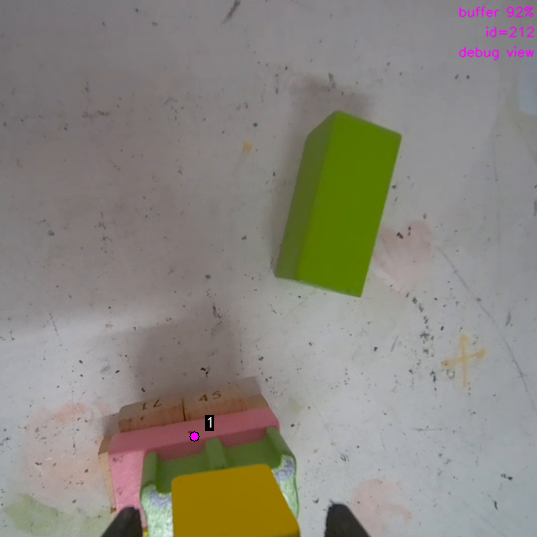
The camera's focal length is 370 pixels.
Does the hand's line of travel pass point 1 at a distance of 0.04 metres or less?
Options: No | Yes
Yes
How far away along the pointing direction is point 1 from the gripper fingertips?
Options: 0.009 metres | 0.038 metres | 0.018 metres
0.038 metres
